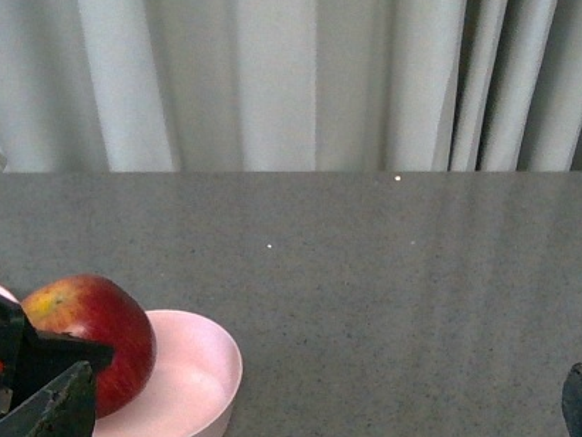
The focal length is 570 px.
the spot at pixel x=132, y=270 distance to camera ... 52.9 cm
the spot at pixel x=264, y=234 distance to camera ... 58.3 cm
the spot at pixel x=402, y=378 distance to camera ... 41.2 cm
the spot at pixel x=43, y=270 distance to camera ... 52.6 cm
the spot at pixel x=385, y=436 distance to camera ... 36.7 cm
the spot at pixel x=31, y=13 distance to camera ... 63.2 cm
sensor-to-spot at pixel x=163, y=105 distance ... 67.4 cm
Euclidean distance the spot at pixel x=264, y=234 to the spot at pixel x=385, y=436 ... 26.6 cm
